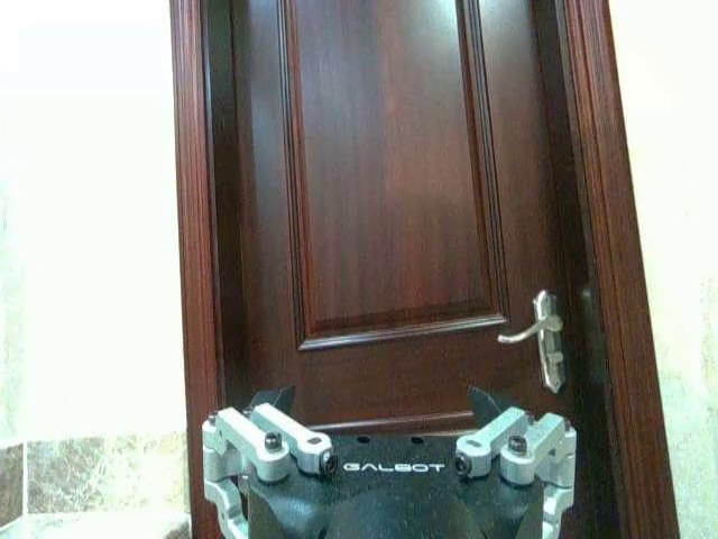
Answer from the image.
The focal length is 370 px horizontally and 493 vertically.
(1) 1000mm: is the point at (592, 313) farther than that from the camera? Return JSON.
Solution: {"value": false}
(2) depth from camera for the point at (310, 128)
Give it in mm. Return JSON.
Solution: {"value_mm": 827}
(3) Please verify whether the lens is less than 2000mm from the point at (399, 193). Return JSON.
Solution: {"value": true}
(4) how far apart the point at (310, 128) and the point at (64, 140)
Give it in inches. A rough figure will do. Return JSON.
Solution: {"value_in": 23}
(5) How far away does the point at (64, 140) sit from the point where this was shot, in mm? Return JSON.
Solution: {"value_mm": 849}
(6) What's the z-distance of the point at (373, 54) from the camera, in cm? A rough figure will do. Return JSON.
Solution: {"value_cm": 81}
